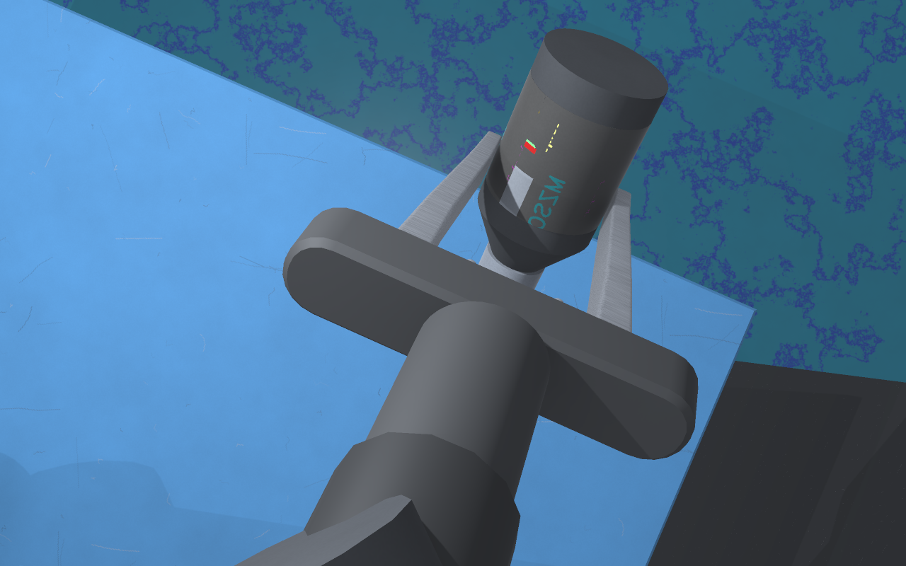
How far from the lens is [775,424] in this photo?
113.0cm

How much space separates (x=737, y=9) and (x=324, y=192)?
3.160ft

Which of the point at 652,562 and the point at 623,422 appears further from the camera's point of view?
the point at 652,562

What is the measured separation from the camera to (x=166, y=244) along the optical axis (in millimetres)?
745

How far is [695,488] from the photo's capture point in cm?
131.7

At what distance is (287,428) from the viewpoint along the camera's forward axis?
0.740m

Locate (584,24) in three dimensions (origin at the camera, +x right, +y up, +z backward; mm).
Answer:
(191, 376, -1495)

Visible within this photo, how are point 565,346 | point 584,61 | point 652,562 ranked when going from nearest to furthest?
point 565,346
point 584,61
point 652,562

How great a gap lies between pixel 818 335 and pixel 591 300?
1.169 meters

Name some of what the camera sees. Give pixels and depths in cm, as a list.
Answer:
- bottle [565,151]: 42.9 cm

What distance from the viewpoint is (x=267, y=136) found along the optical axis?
2.456ft

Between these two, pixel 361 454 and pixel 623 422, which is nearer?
pixel 361 454

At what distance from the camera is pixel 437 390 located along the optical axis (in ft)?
0.973

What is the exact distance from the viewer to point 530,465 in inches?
29.09

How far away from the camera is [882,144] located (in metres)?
1.487

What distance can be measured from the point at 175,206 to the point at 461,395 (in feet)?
1.650

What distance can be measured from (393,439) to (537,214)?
0.638 feet

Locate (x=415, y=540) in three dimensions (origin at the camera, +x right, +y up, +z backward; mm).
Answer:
(-8, -56, -224)
